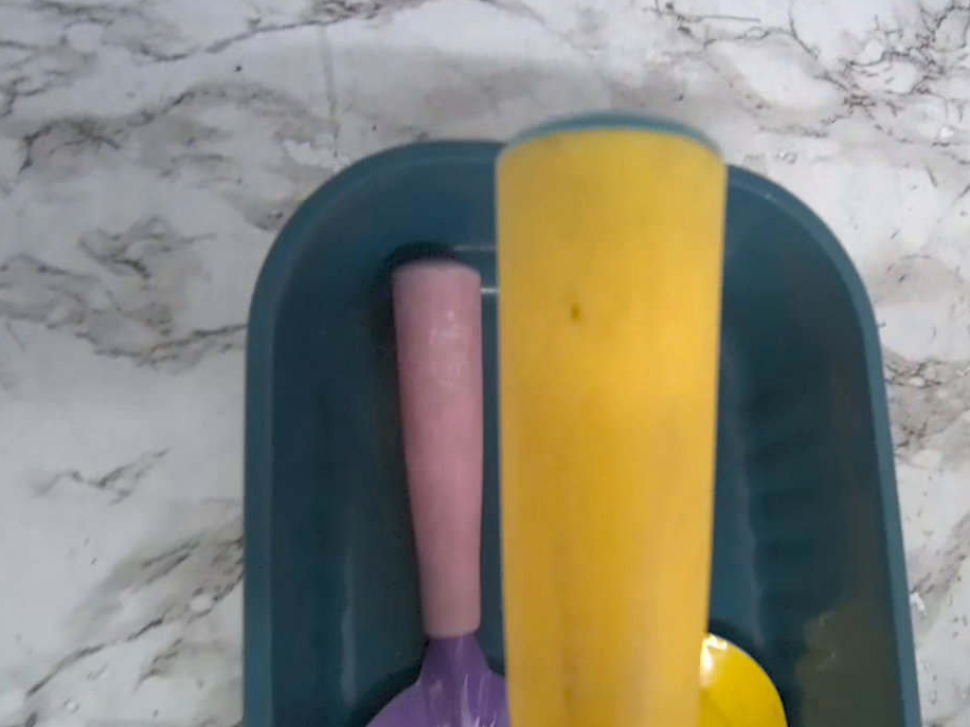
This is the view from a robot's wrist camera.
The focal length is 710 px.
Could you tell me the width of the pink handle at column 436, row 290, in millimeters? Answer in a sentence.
The width across the pink handle at column 436, row 290 works out to 22 mm.
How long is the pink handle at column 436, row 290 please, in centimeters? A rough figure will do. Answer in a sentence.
The real-world length of the pink handle at column 436, row 290 comes to approximately 10 cm.
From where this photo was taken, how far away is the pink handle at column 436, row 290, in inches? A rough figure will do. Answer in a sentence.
The z-distance from the camera to the pink handle at column 436, row 290 is 8 in.
